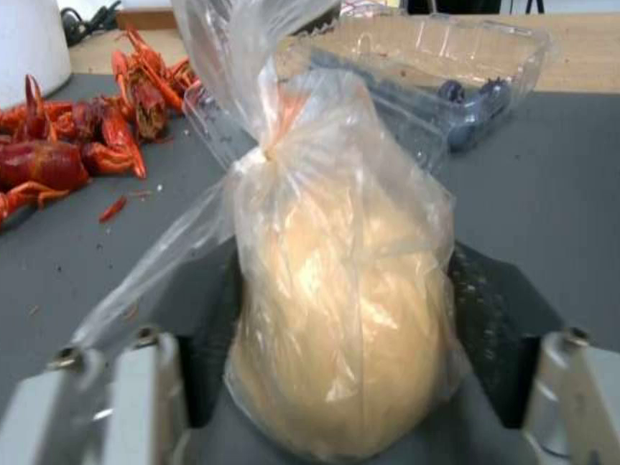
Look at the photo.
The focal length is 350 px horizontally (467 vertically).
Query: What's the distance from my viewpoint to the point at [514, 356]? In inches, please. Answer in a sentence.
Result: The point at [514, 356] lies at roughly 3.3 in from the camera.
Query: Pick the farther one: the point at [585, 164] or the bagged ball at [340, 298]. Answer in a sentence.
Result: In terms of distance to the camera, between the point at [585, 164] and the bagged ball at [340, 298] the larger belongs to the point at [585, 164].
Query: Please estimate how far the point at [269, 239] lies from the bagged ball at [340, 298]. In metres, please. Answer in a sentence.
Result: The estimated distance from the bagged ball at [340, 298] to the point at [269, 239] is 0.025 m.
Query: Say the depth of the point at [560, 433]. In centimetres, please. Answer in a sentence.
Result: Relative to the camera, the point at [560, 433] sits at a depth of 7.6 cm.
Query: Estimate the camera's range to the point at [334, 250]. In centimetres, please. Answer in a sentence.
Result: Looking through the camera, the point at [334, 250] is about 10.3 cm away.
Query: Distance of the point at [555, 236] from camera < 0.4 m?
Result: Yes
